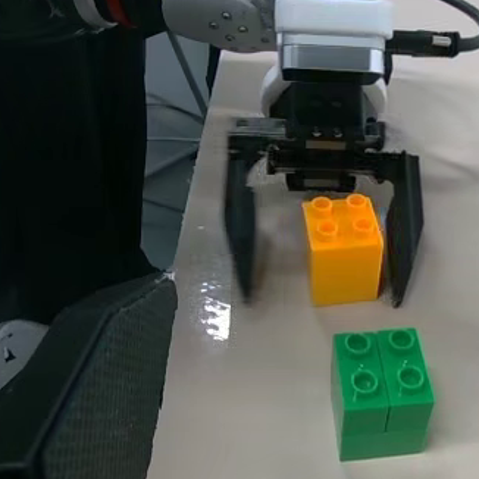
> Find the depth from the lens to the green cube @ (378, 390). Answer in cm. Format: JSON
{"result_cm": 19.2}
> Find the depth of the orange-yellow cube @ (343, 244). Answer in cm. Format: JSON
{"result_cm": 24.1}
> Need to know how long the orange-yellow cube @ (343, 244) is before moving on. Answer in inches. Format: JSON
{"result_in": 1.8}
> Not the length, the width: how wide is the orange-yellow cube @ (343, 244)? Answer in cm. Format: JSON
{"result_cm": 3.2}
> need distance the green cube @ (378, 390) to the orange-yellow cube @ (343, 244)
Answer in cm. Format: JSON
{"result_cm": 6.9}
